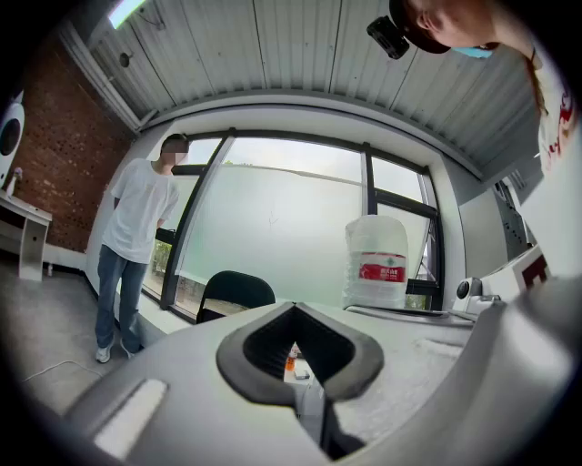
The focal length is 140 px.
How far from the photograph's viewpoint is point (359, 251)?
0.476 meters

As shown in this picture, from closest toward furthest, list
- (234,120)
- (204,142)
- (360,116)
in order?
(360,116) → (234,120) → (204,142)

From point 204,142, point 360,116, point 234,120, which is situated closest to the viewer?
point 360,116

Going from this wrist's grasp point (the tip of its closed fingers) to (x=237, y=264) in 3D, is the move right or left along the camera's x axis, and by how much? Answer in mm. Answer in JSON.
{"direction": "left", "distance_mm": 451}

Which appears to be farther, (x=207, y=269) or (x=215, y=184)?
(x=215, y=184)

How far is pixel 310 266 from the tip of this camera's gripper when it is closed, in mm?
959

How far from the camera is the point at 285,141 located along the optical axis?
1364 millimetres

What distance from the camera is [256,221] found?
1141 mm

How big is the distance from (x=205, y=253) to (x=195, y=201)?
1.649 feet

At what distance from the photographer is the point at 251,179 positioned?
4.084ft

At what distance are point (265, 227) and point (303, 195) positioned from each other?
0.434m

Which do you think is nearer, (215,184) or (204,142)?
(215,184)

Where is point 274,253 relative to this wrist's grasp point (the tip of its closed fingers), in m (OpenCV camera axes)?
(-0.151, 0.103, 0.961)

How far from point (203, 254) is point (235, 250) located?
1.068ft

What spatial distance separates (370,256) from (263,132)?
1681 millimetres

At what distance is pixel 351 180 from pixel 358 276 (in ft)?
3.449

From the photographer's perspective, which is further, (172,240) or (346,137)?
(346,137)

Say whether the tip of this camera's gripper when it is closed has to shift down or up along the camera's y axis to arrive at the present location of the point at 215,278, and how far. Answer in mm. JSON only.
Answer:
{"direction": "down", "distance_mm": 212}

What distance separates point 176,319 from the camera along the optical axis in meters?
0.810

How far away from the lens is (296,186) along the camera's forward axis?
120.8cm

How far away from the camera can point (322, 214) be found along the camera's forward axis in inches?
44.65

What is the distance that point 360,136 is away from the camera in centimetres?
118.7

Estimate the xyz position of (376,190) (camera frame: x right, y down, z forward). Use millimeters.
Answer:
(769, -392, 1106)

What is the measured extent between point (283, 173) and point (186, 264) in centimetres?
124.6

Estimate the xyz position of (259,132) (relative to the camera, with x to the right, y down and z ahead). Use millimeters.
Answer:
(-383, -1188, 1374)

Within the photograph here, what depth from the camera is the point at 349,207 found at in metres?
1.141

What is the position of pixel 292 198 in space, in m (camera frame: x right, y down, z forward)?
(0.000, -0.305, 1.178)
